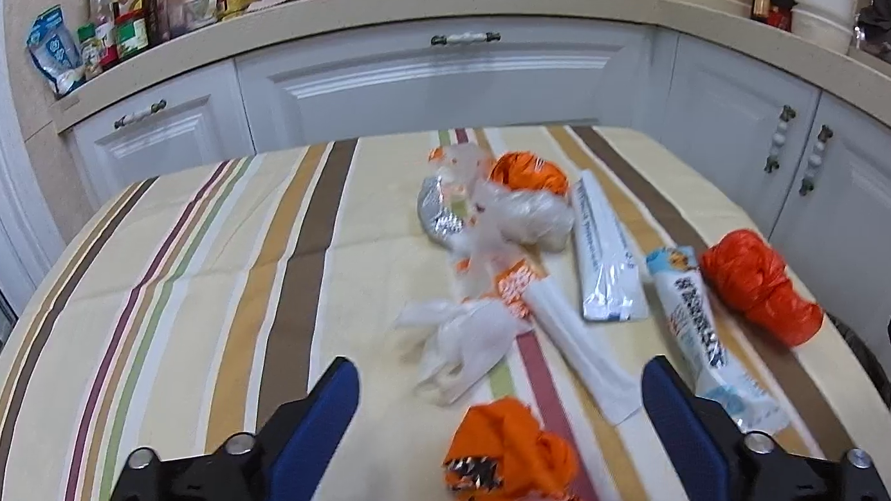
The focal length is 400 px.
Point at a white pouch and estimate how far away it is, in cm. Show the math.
Pixel: (604, 254)
Endpoints: (576, 253), (630, 241)
Apparent size = √((630 - 576)² + (253 - 241)²) = 55 px
True size ≈ 3.6 cm
Depth = focal length · true size / apparent size = 400 · 3.6 / 55 = 26.2 cm
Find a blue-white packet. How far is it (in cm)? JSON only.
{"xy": [707, 331], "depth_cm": 17.8}
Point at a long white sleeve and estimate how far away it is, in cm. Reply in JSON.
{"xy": [581, 344], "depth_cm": 19.5}
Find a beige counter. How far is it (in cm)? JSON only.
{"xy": [437, 9], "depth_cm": 53.4}
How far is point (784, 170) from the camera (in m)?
0.508
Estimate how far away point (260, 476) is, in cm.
6.0
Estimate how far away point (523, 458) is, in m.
0.121
